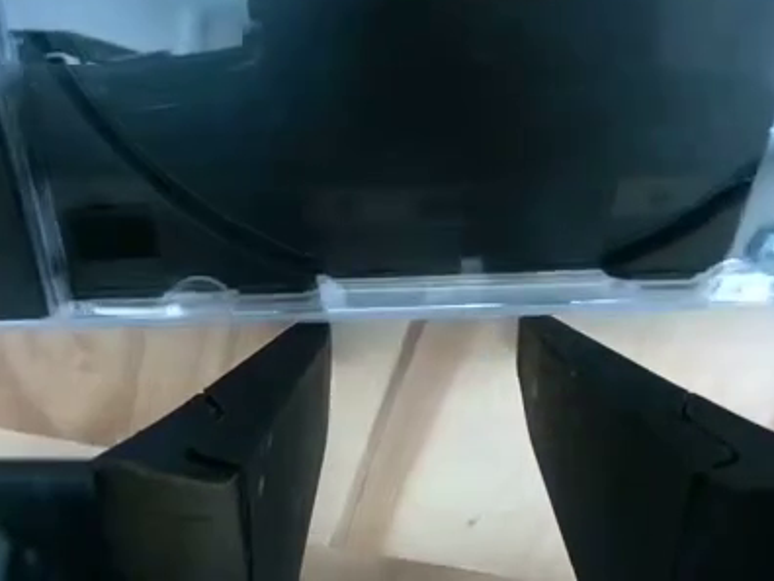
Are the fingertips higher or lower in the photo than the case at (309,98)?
lower

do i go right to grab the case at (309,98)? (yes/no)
no

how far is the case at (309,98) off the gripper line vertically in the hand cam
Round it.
up 4 centimeters

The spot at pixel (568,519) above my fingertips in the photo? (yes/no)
no

